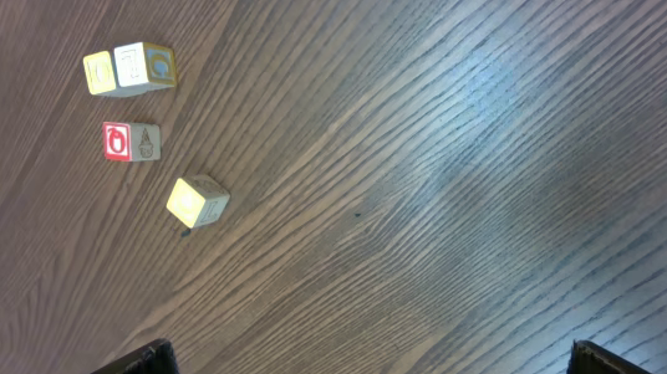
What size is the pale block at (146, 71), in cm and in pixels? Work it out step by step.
Real size ≈ 3.4 cm
Edges: (143, 43), (148, 90)
Size in the image = sqrt((148 - 143)^2 + (90 - 43)^2) = 47 px
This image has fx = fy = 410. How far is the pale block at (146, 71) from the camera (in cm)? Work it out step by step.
Distance from the camera = focal length * real size / size in the image = 410 * 3.4 / 47 = 29.7 cm
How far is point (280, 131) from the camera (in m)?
0.306
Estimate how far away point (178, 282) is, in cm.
37.2
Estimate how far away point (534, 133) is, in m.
0.245
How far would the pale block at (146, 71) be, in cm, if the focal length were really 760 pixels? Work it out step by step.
Distance from the camera = focal length * real size / size in the image = 760 * 3.4 / 47 = 55.0 cm
